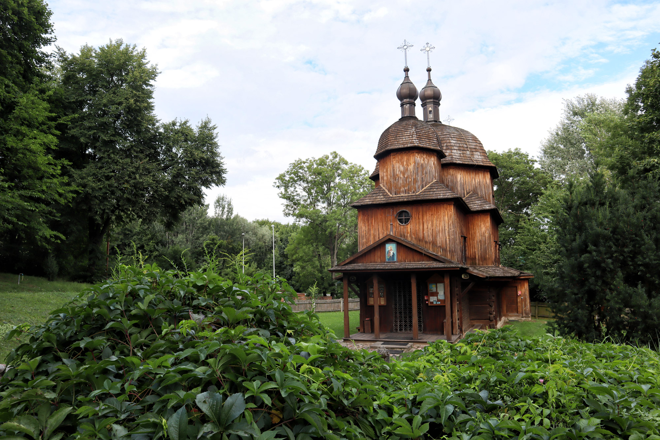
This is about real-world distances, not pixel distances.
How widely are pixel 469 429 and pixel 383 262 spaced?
627 inches

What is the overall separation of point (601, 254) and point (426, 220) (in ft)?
37.0

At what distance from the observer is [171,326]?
214 cm

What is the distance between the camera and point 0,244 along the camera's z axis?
82.5 ft

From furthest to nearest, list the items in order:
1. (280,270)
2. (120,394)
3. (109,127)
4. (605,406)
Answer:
(280,270) → (109,127) → (605,406) → (120,394)

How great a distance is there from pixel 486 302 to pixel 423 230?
24.1 ft

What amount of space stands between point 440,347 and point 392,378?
112 cm

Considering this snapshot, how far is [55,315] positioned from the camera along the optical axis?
2.31 meters

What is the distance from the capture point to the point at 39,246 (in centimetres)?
2470

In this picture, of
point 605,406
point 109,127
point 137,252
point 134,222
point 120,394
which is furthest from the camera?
point 134,222

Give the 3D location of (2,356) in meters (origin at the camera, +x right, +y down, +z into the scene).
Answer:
(-6.77, 2.82, 8.21)

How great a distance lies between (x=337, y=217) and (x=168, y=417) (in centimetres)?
3979

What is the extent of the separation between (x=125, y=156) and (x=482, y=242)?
23.6 meters

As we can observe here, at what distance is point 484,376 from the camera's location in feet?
8.52

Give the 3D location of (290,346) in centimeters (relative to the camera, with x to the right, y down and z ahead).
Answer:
(-22, 71, 222)

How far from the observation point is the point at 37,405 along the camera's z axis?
169 centimetres

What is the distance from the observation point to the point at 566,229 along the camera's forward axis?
28.7 feet

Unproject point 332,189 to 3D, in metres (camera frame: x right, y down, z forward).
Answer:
(0.24, -3.37, 43.69)

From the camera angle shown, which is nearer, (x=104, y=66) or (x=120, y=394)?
(x=120, y=394)

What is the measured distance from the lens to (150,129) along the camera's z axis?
2805cm

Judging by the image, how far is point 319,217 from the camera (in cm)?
4262

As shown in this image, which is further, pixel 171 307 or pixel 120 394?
pixel 171 307

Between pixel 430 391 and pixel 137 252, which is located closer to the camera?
pixel 430 391
